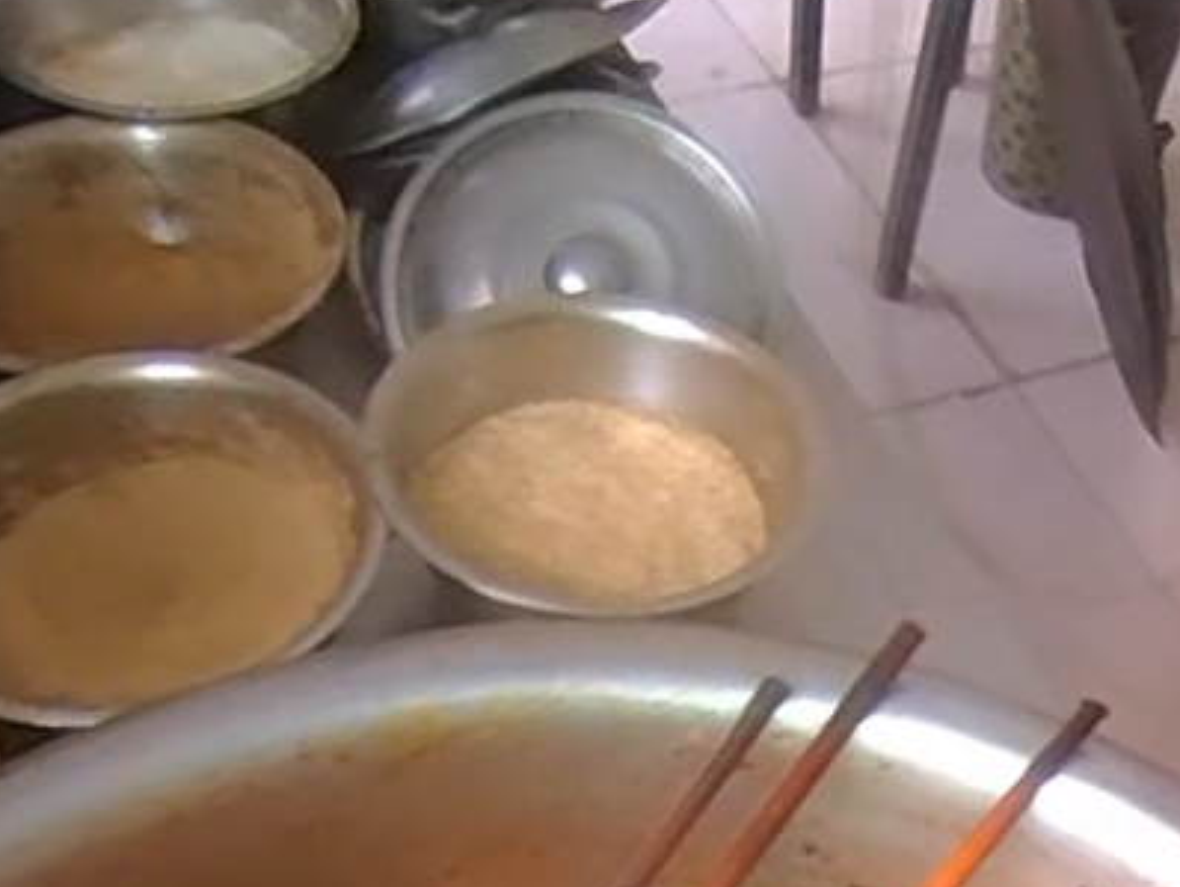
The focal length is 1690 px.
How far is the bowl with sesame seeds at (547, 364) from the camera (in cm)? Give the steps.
Edge pixels: (368, 455), (829, 455)
Physical size ≈ 19.2 cm
Size in the image = 829 - 368 = 461 px
Depth = focal length · physical size / size in the image = 1690 · 19.2 / 461 = 70.4 cm
